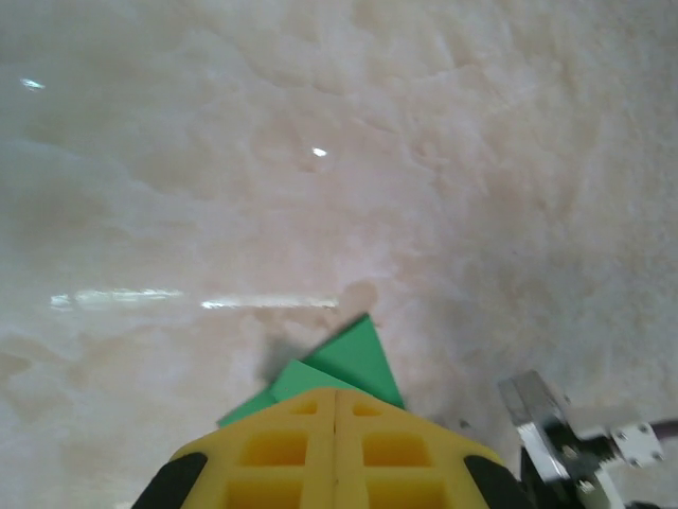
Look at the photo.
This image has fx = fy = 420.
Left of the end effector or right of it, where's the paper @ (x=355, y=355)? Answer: With respect to the fingers, the paper @ (x=355, y=355) is located on the right.
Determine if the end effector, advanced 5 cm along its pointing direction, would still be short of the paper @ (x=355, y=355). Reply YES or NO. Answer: YES.
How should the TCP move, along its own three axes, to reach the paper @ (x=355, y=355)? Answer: Using the gripper's own axes, the move from the fingertips to the paper @ (x=355, y=355) is 1.1 cm right, 7.4 cm down and 11.1 cm forward.
